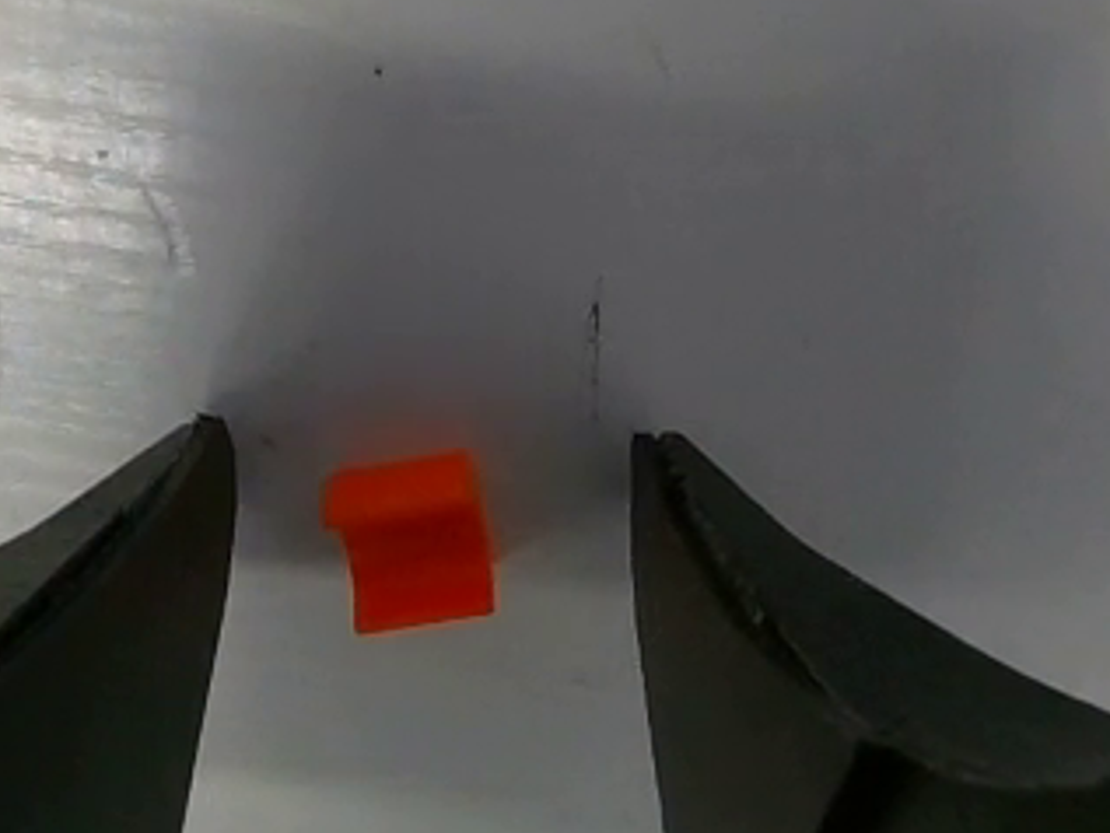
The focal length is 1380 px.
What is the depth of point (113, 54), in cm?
13.4
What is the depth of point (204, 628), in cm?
13.7
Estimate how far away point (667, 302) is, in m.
0.144
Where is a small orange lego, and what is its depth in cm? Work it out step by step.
Pixel: (411, 523)
Endpoints: (397, 465), (423, 623)
Size in the image = sqrt((423 - 397)^2 + (623 - 465)^2) = 160 px
Physical size: about 1.8 cm
Distance = focal length * physical size / size in the image = 1380 * 1.8 / 160 = 15.5 cm
